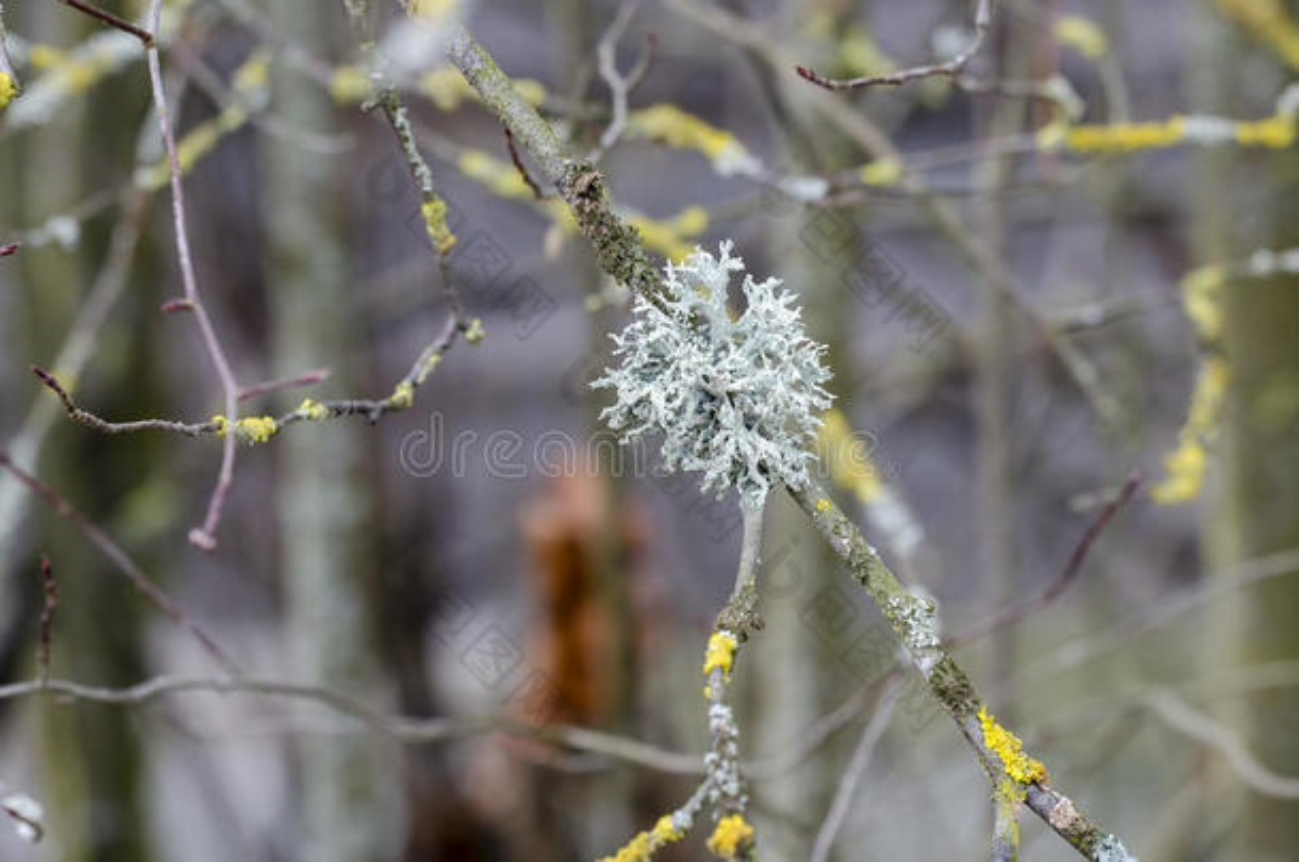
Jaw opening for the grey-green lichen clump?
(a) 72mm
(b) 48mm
(b) 48mm

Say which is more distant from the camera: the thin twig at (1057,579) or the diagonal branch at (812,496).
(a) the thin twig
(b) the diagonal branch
(a) the thin twig

